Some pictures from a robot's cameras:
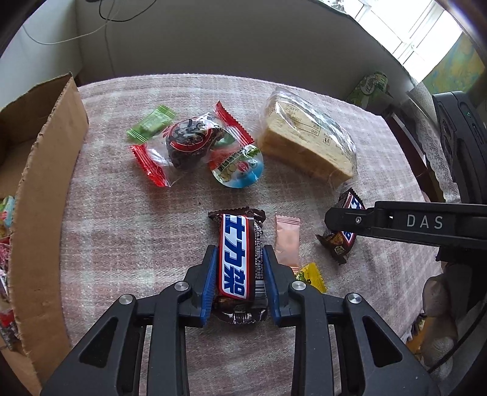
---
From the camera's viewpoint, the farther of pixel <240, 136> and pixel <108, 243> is pixel <240, 136>.
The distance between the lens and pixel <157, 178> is 4.7 in.
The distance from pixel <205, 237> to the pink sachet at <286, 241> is 2.5 in.
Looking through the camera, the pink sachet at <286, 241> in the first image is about 5.6 in away.
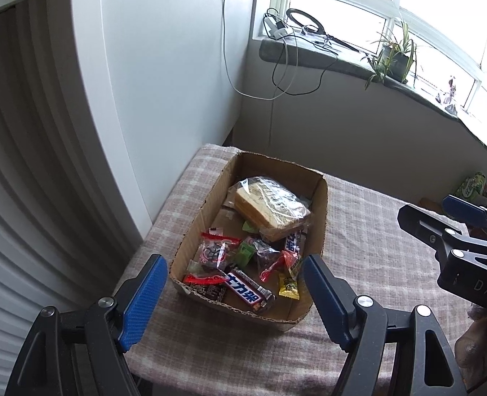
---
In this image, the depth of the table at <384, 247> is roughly 14.2 in.
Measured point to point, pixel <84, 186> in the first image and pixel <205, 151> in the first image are 4.2 in apart.
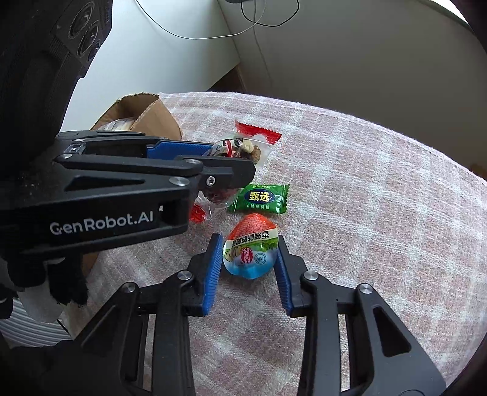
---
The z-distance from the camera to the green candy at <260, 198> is 5.6 in.
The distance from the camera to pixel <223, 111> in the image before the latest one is 24.2 in.
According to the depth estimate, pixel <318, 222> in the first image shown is 6.4 in from the camera.
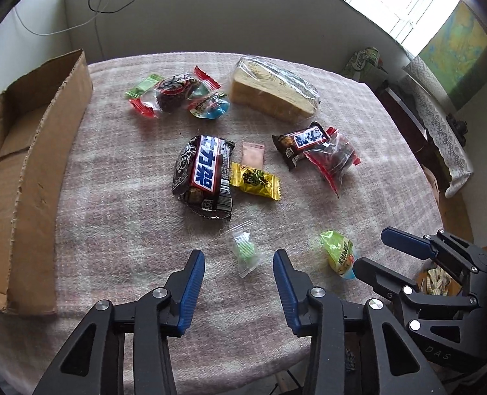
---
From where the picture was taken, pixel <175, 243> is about 5.4 in away.
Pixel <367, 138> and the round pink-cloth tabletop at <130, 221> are 13.4 in apart.
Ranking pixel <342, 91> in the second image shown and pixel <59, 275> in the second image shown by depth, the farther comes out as pixel <342, 91> in the second image shown.
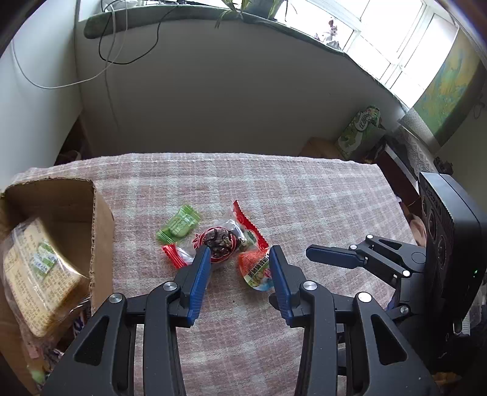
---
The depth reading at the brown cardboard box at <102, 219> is 4.8 in.
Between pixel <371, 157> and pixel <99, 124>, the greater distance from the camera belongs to pixel <371, 157>.
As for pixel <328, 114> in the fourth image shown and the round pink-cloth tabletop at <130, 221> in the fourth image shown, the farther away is pixel <328, 114> in the fourth image shown.
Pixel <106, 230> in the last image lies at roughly 5.2 in from the camera.
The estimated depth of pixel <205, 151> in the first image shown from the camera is 5.2 in.
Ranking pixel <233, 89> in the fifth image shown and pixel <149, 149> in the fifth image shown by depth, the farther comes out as pixel <149, 149> in the fifth image shown.
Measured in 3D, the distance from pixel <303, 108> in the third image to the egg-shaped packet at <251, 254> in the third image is 6.4 in.
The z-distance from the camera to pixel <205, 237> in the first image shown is 5.2 in.
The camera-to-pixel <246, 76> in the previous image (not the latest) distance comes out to 7.6 in.
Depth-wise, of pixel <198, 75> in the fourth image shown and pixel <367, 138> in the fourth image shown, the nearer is pixel <198, 75> in the fourth image shown.
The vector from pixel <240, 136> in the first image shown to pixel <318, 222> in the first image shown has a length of 4.0 in.
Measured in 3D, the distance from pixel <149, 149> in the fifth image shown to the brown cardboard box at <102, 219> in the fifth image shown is 23.4 in.
